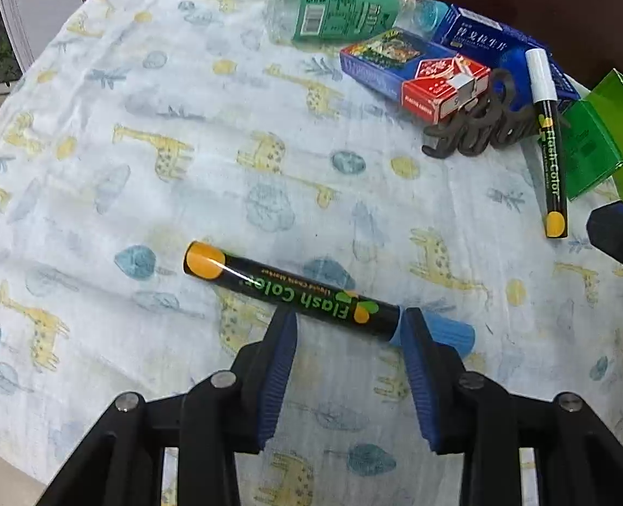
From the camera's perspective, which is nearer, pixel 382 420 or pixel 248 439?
pixel 248 439

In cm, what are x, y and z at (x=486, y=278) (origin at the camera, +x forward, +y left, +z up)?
(16.8, -9.7, -1.5)

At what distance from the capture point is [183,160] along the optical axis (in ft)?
0.554

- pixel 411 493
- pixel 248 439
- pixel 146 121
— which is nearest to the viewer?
pixel 248 439

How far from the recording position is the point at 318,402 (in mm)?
135

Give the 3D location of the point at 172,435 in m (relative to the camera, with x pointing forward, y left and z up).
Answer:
(0.071, 0.037, -0.047)

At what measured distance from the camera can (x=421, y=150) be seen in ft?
0.643

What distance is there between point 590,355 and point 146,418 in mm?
246

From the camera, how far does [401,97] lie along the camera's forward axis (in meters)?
0.183

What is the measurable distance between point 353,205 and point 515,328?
115 millimetres

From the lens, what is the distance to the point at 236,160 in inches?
6.81

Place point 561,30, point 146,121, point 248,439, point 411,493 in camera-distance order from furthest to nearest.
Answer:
point 561,30, point 146,121, point 411,493, point 248,439

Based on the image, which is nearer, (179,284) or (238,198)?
(179,284)

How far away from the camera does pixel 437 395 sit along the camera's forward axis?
7.4 cm

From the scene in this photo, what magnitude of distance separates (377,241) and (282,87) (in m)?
0.120

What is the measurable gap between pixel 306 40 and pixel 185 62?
92 millimetres

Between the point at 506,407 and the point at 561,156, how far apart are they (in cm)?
19.0

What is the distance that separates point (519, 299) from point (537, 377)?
4.9cm

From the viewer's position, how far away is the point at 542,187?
0.675 feet

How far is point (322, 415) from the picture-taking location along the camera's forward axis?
133 mm

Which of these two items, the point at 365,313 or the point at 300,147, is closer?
the point at 365,313

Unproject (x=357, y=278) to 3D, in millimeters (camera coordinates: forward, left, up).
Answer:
(160, -22, -12)

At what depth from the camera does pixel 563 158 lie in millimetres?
170
